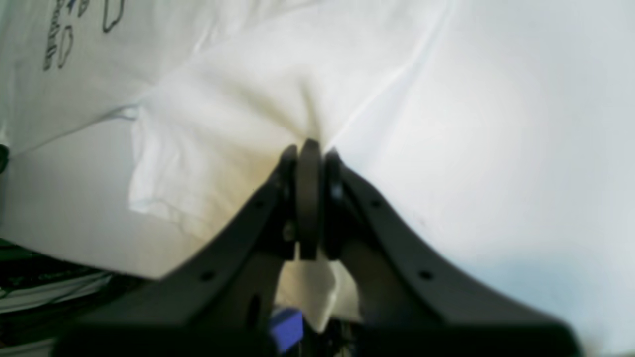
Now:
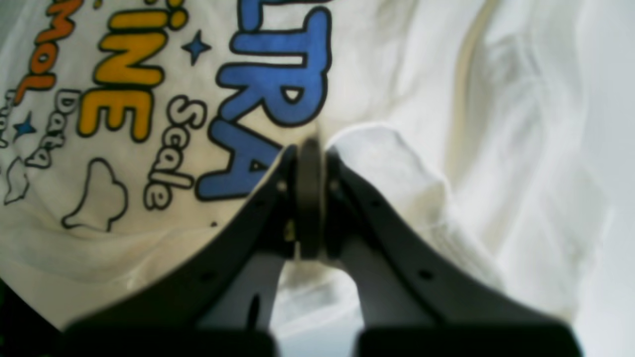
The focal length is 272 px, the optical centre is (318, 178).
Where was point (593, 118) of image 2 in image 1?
out of view
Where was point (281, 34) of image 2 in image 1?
out of view
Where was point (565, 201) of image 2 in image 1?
out of view
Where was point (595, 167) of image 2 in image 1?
out of view
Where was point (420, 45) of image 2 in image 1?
out of view
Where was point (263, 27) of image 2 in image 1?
out of view
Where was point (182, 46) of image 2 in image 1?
out of view
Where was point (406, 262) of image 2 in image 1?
on the gripper
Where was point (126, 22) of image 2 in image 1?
out of view
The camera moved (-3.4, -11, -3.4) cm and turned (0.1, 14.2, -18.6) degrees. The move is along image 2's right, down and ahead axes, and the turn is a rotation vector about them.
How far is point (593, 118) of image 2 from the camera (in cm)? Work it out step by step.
In image 1: out of view, so can't triangulate
Depth by eye ≈ 13.2 cm
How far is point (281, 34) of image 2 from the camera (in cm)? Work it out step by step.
In image 1: out of view, so can't triangulate
Depth by eye ≈ 18.0 cm
